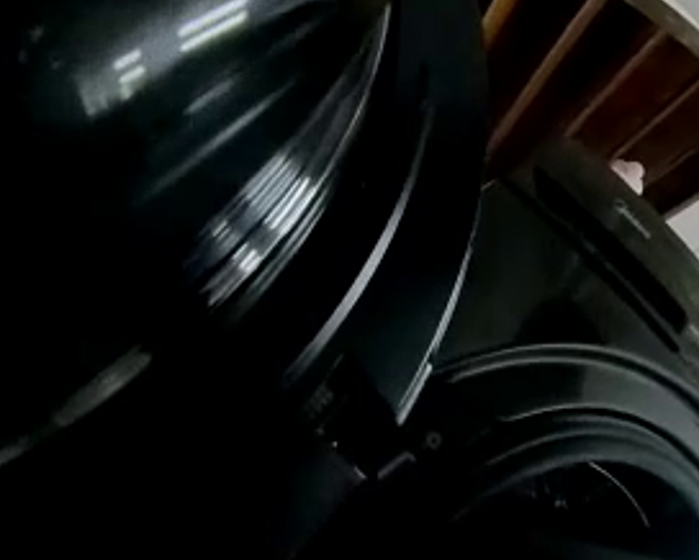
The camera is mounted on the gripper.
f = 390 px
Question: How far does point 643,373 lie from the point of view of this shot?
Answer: 22.3 centimeters

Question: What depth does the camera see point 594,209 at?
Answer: 28.5 centimeters

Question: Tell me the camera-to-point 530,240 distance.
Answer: 26.5 centimeters

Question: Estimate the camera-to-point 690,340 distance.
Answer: 24.0 centimeters

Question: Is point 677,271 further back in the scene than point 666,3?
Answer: no

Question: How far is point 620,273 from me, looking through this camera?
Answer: 25.8 centimeters

